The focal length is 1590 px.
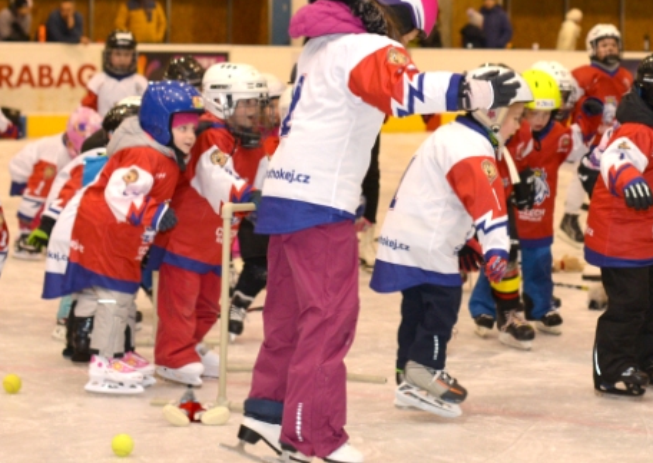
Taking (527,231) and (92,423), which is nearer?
(92,423)

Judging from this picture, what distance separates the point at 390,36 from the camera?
4.31 m

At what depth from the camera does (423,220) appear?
5321 mm

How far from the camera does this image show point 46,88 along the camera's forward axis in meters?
17.4

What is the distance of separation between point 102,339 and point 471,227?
4.50 feet

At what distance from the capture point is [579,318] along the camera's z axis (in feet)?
24.2

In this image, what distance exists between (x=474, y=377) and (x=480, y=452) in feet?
4.06

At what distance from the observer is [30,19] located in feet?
69.4

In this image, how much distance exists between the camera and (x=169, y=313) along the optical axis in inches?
224

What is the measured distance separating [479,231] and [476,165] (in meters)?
0.26

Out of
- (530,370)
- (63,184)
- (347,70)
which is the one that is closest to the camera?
(347,70)

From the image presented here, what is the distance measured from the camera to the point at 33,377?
19.4 feet

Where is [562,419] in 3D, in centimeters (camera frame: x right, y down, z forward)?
(76, 61, 518)

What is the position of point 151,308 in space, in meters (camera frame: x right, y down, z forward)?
(-0.80, 0.35, 7.39)

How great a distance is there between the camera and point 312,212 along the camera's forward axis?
426cm

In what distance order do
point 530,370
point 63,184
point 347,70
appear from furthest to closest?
1. point 63,184
2. point 530,370
3. point 347,70

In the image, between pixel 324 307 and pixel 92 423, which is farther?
pixel 92 423

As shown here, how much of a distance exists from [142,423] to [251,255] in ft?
4.71

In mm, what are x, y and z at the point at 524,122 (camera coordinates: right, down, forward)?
(813, -445, 6494)

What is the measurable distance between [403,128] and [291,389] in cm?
1525

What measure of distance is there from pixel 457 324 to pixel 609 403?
1730 millimetres

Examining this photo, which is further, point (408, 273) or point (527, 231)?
point (527, 231)

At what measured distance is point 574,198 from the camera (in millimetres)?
9002
